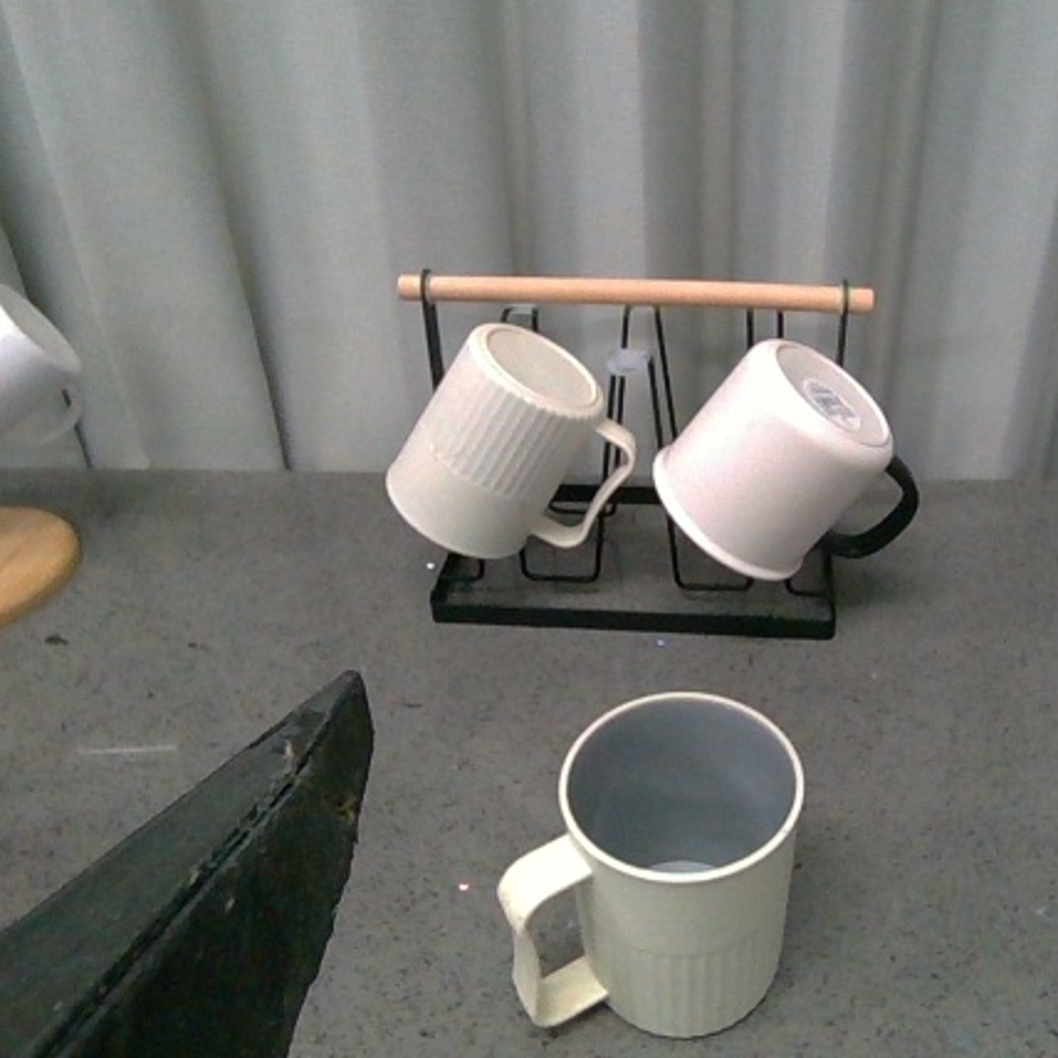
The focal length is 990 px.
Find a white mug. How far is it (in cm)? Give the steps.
Pixel: (512, 414)
Edge pixels: (456, 552), (577, 360)
Size in the image = √((577 − 456)² + (552 − 360)²) = 227 px
Physical size ≈ 11.6 cm
Depth = focal length × physical size / size in the image = 990 × 11.6 / 227 = 50.6 cm
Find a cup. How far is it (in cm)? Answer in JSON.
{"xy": [678, 784], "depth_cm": 38.9}
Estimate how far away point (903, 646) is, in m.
0.538
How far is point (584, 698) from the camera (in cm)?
50.2
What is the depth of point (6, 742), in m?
0.473
